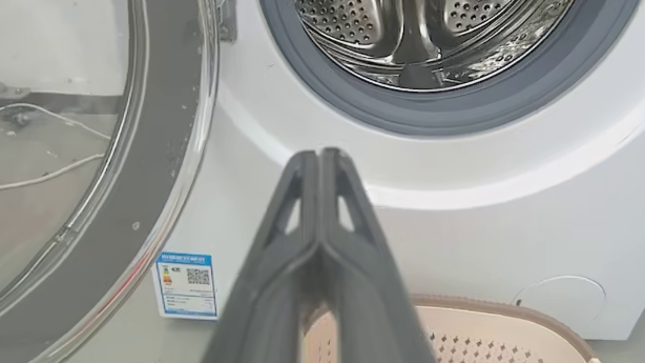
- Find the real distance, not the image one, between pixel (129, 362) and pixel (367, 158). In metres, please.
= 0.408
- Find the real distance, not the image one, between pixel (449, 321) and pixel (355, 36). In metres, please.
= 0.481
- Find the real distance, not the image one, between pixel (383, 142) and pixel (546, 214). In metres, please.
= 0.197
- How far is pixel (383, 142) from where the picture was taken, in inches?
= 21.3
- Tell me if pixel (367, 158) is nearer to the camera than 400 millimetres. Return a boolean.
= False
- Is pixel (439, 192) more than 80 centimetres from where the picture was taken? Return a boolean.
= False
